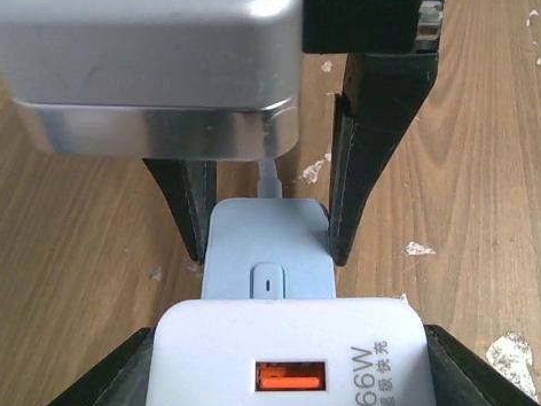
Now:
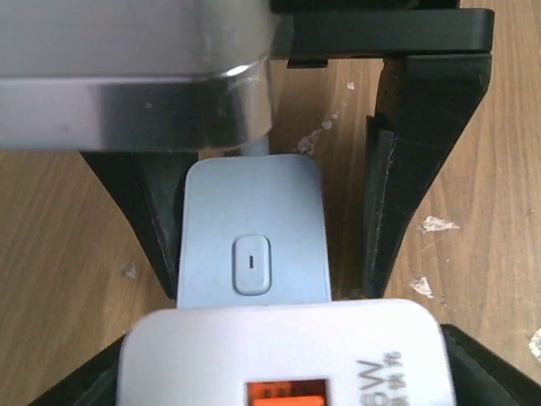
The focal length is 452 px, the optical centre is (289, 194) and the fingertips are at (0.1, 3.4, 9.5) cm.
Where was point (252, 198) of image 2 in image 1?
[269, 233]
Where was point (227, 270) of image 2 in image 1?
[246, 290]
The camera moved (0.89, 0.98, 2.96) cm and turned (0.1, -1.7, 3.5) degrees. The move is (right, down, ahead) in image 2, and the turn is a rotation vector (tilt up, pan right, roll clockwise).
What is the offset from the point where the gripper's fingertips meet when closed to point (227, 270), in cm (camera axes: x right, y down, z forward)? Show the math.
Match in image 1: (246, 290)
Lens distortion: small
Corrected for the turn = (246, 290) rotated by (-0.1, 1.7, -3.5) degrees = (265, 293)
Disparity in x = 265 - 227 = 38 px
Pixels from centre = 265 - 289 = -24 px
Depth = (focal length × move right - pixels from centre × move ahead) / disparity = (452 × 0.89 - (-24) × 2.96) / 38 = (402.28 - (-71.04)) / 38 = 473.32 / 38 = 12.5 cm
Right of the camera = (x - centre x) × depth / focal length = (227 - 289) × 12.5 / 452 = -1.7 cm
Down from the camera = (y - centre y) × depth / focal length = (270 - 194) × 12.5 / 452 = 2.1 cm
From the fingertips = (right, down, depth) - fingertips = (-1.7, 2.1, 12.5) - (0.1, 3.4, 9.5) = (-1.8, -1.3, 3.0) cm
Between the fingers? no
